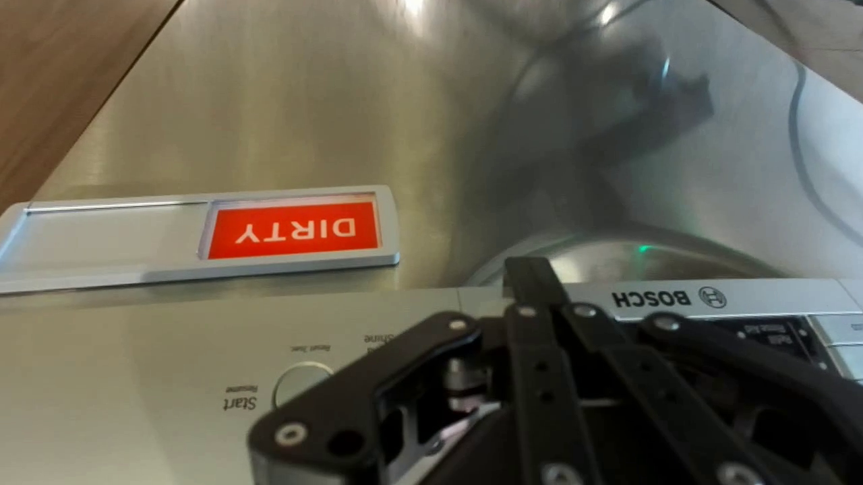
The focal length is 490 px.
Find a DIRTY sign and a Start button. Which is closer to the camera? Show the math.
DIRTY sign: pixel (293, 231), depth ≈ 23.3 cm
Start button: pixel (294, 379), depth ≈ 17.6 cm
Depths: 17.6 < 23.3
Closer to the camera: Start button
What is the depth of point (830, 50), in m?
0.521
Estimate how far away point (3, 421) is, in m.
0.164
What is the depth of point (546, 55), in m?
0.430
